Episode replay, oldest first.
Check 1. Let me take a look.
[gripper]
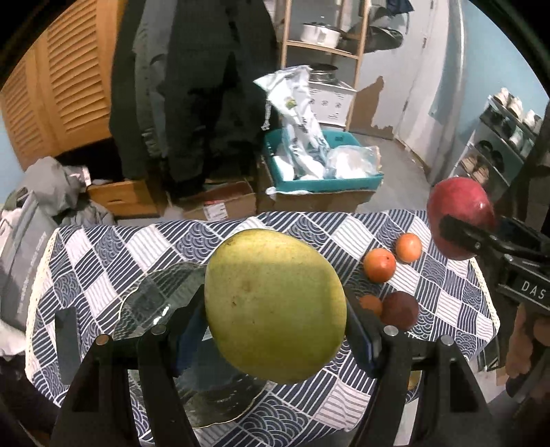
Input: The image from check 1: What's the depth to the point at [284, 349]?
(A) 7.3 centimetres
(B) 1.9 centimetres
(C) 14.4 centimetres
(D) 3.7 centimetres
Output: A
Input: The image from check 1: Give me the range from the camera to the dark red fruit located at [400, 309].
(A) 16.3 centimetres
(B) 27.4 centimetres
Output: B
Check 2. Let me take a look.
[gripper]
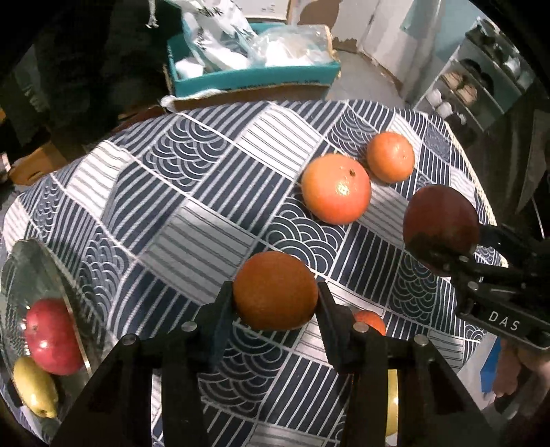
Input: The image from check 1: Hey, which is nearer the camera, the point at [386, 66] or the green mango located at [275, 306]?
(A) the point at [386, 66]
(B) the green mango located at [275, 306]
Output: B
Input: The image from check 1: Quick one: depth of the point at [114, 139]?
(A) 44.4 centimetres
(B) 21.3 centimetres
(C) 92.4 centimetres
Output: A
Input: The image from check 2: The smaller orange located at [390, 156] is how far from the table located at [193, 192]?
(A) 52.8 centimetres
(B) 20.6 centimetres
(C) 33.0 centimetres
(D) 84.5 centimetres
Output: B
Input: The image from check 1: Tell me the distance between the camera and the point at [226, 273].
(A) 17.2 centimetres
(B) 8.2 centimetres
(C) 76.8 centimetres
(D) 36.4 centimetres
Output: B
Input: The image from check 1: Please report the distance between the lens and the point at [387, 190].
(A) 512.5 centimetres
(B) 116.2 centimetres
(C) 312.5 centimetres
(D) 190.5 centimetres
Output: B
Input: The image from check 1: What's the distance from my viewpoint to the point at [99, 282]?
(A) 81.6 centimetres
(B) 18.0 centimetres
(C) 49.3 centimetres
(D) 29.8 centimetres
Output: D
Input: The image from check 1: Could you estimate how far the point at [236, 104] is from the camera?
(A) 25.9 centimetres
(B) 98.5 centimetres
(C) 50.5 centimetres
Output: C
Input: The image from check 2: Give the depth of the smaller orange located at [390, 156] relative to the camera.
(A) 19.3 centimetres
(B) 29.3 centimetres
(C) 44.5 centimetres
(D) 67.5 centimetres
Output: A
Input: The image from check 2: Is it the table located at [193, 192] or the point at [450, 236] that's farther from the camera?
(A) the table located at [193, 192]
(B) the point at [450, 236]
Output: A
